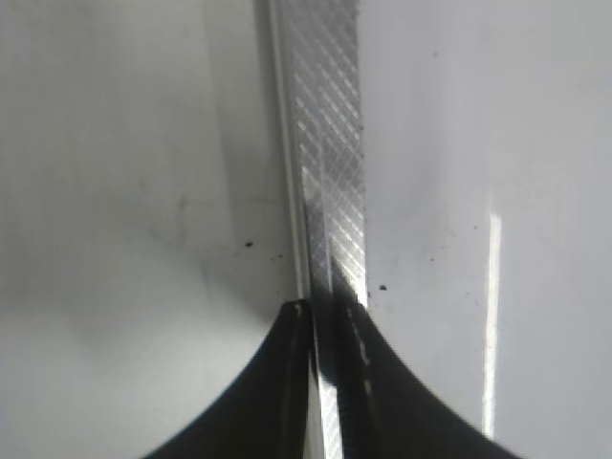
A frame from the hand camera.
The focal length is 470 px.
- Does the gap between the lens and pixel [535, 425] exceed 3.3 in?
- Yes.
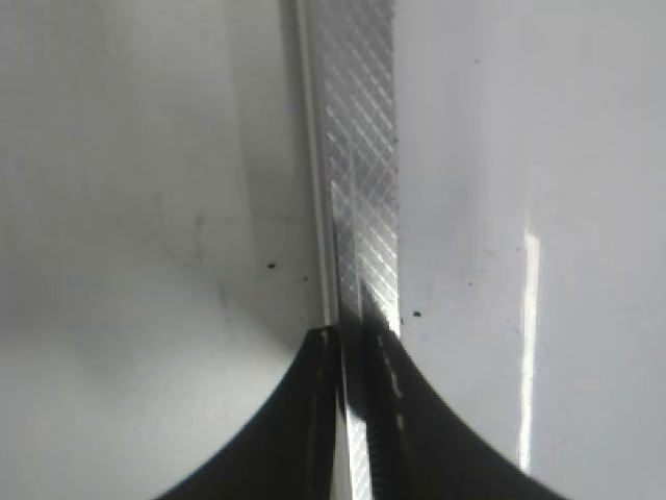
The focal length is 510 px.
- Does the gap between the lens and pixel [90, 427] exceed 2 in?
- Yes.
